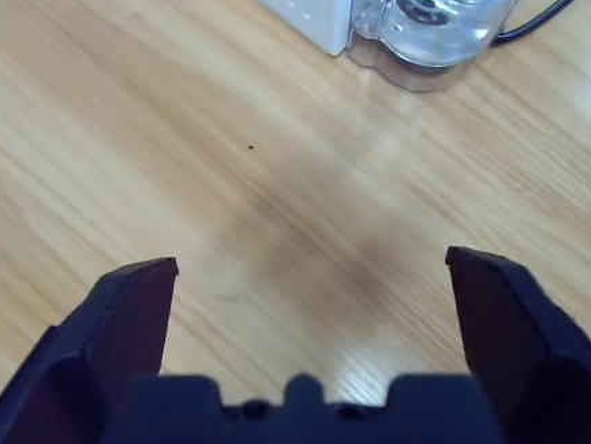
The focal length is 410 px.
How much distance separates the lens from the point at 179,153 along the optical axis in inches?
10.05

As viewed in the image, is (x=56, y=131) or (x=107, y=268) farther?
(x=56, y=131)

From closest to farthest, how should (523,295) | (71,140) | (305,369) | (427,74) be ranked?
(523,295) < (305,369) < (427,74) < (71,140)

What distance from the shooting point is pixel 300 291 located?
231 millimetres

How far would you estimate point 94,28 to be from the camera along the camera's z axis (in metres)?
0.278

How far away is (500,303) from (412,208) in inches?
6.06

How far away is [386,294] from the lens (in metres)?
0.228

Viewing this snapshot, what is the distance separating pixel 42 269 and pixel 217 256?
4.13 inches

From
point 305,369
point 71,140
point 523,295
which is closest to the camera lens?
point 523,295

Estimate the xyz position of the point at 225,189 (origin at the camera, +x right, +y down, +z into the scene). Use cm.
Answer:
(-4.2, -1.9, 24.8)

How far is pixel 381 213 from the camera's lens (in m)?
0.240

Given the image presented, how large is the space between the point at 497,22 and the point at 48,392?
243mm

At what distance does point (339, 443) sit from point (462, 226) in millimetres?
212

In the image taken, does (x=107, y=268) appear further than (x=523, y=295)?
Yes

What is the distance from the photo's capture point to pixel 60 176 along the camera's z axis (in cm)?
25.5

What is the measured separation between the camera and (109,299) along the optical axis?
0.082m

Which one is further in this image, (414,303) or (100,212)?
(100,212)

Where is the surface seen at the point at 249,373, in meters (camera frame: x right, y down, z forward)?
(-0.026, 0.086, 0.221)

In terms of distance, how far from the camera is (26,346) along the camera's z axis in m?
0.230

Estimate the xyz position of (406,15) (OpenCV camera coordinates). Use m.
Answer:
(0.053, -0.097, 0.207)

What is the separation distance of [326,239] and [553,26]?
19.2 centimetres

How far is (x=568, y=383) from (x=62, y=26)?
0.328 m

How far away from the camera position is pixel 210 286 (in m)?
0.235
